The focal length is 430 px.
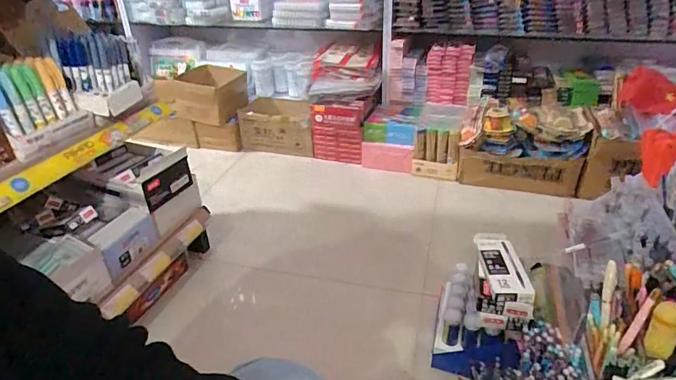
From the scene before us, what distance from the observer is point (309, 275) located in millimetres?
1159

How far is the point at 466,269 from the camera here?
0.961m

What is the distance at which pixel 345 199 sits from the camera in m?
1.470

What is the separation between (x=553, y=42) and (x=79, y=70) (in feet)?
4.630

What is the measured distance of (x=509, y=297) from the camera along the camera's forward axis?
2.490ft

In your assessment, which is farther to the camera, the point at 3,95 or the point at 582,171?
the point at 582,171

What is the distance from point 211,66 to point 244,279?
46.68 inches

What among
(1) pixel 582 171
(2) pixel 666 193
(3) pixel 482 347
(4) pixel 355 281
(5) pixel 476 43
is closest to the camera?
(2) pixel 666 193

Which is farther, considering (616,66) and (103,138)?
(616,66)

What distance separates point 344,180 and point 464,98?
0.544 m

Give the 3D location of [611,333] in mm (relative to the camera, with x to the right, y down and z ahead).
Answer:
(384, 201, 610)

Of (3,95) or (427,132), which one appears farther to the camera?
(427,132)

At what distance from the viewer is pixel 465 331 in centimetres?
83.6

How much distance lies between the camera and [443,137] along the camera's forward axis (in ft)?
4.896

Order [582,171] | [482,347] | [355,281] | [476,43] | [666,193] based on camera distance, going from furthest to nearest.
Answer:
1. [476,43]
2. [582,171]
3. [355,281]
4. [482,347]
5. [666,193]

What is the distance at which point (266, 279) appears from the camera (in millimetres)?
1171

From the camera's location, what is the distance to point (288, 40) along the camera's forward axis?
2141mm

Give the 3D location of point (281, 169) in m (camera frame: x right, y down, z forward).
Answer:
(-0.223, -0.083, 1.715)

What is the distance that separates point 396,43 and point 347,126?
0.365 meters

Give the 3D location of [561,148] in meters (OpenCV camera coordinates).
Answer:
(0.706, -0.133, 1.376)

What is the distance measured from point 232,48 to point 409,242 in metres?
1.220

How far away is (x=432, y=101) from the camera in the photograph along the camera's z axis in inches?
65.01

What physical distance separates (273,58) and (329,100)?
436 millimetres
